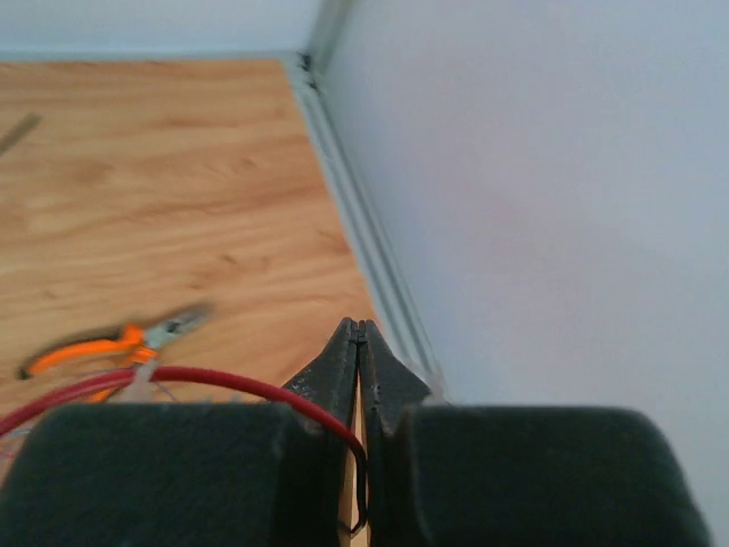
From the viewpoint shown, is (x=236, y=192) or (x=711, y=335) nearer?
(x=711, y=335)

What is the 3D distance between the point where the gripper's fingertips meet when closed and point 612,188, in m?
0.264

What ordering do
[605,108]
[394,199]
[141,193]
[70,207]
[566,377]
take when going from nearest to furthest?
[605,108] < [566,377] < [70,207] < [141,193] < [394,199]

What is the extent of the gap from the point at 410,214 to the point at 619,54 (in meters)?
0.280

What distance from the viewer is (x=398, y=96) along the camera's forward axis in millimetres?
507

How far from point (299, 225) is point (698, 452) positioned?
1.344 feet

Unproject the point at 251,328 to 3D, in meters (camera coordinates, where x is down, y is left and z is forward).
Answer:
(0.059, 0.111, 0.447)

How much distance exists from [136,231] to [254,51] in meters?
0.301

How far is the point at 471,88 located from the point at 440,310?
24.7cm

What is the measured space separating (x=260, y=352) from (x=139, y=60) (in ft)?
1.212

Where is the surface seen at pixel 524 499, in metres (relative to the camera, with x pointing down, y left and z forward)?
(0.016, -0.011, 0.030)

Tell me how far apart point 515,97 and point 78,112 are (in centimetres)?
43.9

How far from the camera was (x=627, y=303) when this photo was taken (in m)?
0.327

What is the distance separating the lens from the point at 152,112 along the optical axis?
0.493 m

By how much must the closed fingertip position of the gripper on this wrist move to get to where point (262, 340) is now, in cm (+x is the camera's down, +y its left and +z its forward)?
(5.0, 9.3, 29.8)

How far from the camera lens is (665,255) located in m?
0.296

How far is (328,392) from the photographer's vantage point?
8.5cm

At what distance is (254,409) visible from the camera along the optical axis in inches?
1.36

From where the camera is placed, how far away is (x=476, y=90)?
0.404 m

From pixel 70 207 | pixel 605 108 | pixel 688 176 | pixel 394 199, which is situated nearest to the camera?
pixel 688 176

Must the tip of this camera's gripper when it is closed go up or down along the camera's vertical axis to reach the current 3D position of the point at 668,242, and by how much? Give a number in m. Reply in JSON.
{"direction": "up", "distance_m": 0.039}

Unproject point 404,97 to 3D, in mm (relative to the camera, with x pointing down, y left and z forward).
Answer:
(-195, -49, 498)

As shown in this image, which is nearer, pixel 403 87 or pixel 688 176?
pixel 688 176

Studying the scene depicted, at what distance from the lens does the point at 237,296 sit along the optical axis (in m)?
0.454

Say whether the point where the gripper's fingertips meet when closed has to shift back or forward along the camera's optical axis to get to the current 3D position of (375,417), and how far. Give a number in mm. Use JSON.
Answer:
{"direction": "back", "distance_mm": 79}

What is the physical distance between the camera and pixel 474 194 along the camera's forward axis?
0.438m

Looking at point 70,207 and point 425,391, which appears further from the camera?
point 70,207
